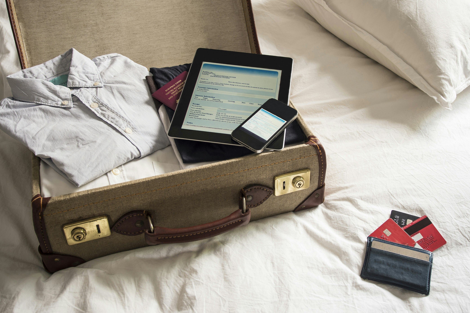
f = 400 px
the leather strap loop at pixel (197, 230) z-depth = 0.583 m.
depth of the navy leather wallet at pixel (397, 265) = 0.590 m.
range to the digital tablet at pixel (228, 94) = 0.726 m.
